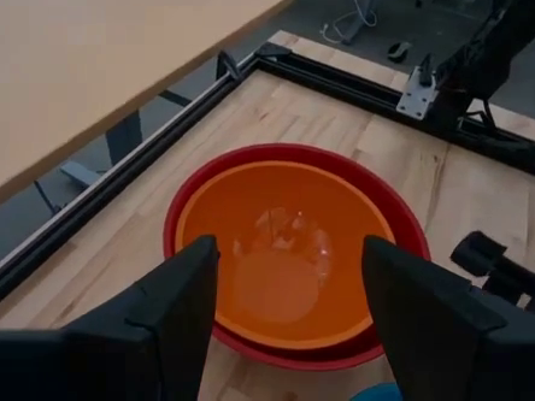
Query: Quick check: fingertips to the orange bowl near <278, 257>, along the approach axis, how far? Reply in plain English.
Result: 30.8 cm.
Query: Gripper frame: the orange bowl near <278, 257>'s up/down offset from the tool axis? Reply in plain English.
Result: You need 17.8 cm down.
